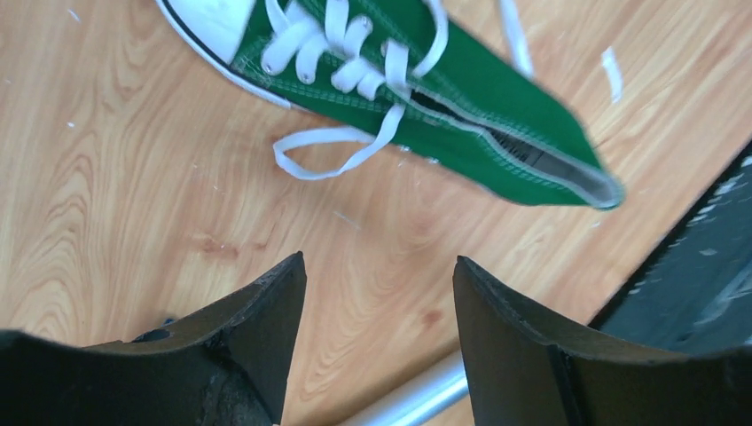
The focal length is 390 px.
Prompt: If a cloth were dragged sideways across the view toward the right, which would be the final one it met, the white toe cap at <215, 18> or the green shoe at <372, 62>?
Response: The green shoe

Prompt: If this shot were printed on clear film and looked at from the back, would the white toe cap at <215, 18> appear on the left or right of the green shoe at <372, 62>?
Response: Right

